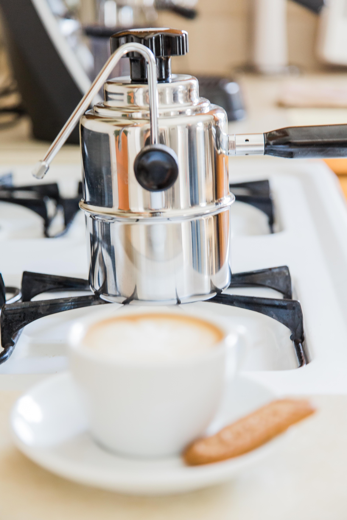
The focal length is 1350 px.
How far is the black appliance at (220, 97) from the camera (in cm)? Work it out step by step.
Opposite edges: (197, 76), (243, 117)
Physical size ≈ 9.6 cm
Apparent size = √((243 - 197)² + (117 - 76)²) = 62 px
Distance from the camera = focal length · physical size / apparent size = 1350 · 9.6 / 62 = 209.0 cm
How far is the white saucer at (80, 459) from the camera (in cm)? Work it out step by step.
Opposite edges: (11, 432), (279, 440)
Physical size ≈ 17.1 cm
Apparent size = √((279 - 11)² + (440 - 432)²) = 268 px
Distance from the camera = focal length · physical size / apparent size = 1350 · 17.1 / 268 = 86.1 cm
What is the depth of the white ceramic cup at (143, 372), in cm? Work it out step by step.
Opposite edges: (69, 366), (236, 366)
Physical size ≈ 10.5 cm
Apparent size = 236 - 69 = 167 px
Distance from the camera = focal length · physical size / apparent size = 1350 · 10.5 / 167 = 84.9 cm
